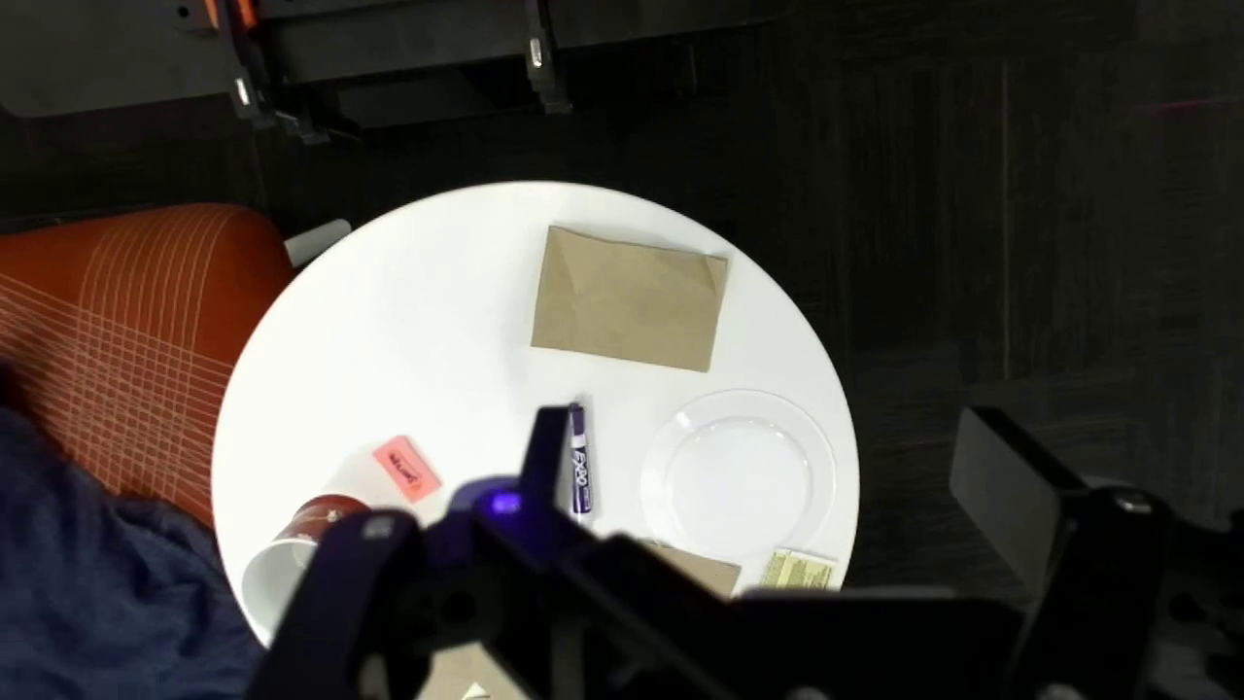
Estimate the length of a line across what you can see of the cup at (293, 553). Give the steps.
Real size ≈ 14.4 cm
Opposite edges: (248, 614), (339, 494)
Size in the image = sqrt((339 - 248)^2 + (614 - 494)^2) = 151 px
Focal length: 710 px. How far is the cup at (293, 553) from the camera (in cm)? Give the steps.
Distance = focal length * real size / size in the image = 710 * 14.4 / 151 = 67.7 cm
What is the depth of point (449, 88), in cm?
125.2
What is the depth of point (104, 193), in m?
1.36
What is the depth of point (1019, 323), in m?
1.52
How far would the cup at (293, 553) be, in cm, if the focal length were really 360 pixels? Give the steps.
Distance = focal length * real size / size in the image = 360 * 14.4 / 151 = 34.3 cm
